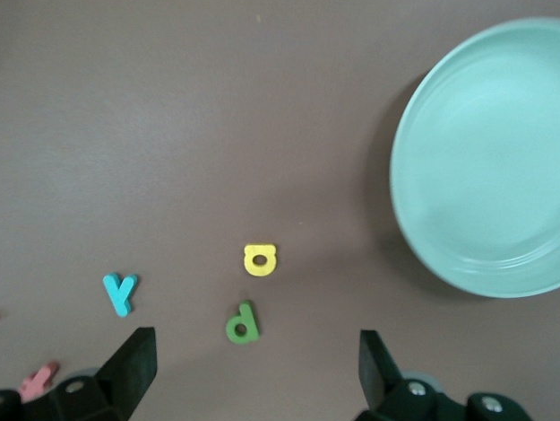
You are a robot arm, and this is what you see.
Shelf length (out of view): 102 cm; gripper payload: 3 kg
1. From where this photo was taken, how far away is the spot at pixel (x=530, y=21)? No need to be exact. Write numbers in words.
Two hundred fifty-nine millimetres.
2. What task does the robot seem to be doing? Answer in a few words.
Possibly picking up toy letters
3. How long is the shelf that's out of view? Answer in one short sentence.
The shelf is 102 cm long.
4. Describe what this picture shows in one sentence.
A pale green plate and several small colourful letters lie on a grey-brown surface, with black gripper fingers at the bottom edge.
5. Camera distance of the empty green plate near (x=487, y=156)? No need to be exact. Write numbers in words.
Two hundred sixty-seven millimetres.
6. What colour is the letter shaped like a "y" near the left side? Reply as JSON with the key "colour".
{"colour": "blue"}
